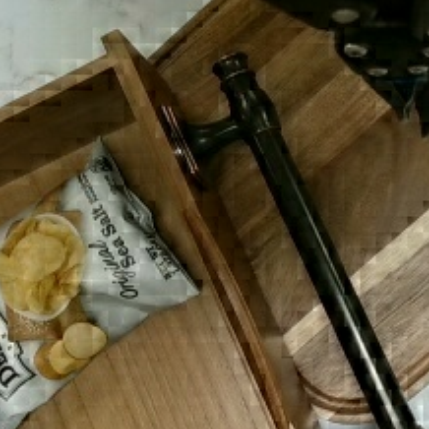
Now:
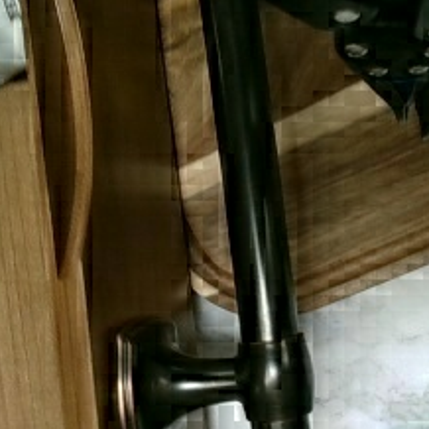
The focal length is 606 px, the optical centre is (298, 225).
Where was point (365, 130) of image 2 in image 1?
[397, 278]
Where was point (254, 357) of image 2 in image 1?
out of view
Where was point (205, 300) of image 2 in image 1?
[327, 421]
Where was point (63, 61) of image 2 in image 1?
[233, 304]
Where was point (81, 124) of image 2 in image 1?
[254, 339]
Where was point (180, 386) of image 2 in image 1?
out of view
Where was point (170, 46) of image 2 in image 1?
[251, 257]
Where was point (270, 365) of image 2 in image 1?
out of view
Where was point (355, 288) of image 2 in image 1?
[424, 381]
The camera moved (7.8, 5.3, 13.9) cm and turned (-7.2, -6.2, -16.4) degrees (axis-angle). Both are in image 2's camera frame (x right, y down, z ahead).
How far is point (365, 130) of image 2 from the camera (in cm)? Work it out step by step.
Match in image 1: (397, 278)
Lens distortion: small
Without the rotation = (397, 278) rotated by (7.2, 6.2, 16.4) degrees = (456, 239)
Disparity in y = 239 − 130 = 109 px
Pixels from centre = 239 − 225 = 14 px
Depth = (focal length × move down − pixels from centre × move ahead) / disparity = (606 × 5.3 − 14 × 13.9) / 109 = (3211.8 − 194.6) / 109 = 3017.2 / 109 = 27.7 cm
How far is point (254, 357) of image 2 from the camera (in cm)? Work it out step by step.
Match in image 1: out of view, so can't triangulate
Depth ≈ 21.5 cm
